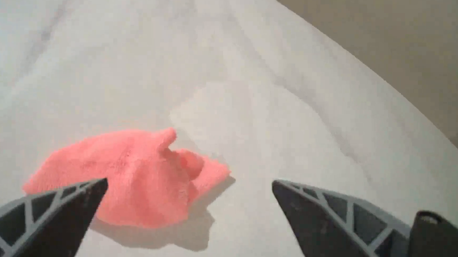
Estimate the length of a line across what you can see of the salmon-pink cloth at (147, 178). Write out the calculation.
True size ≈ 19.1 cm
Opposite edges: (24, 185), (228, 174)
Size in the image = √((228 − 24)² + (185 − 174)²) = 204 px
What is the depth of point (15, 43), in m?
0.289
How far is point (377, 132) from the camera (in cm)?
45.2
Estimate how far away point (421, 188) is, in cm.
40.1
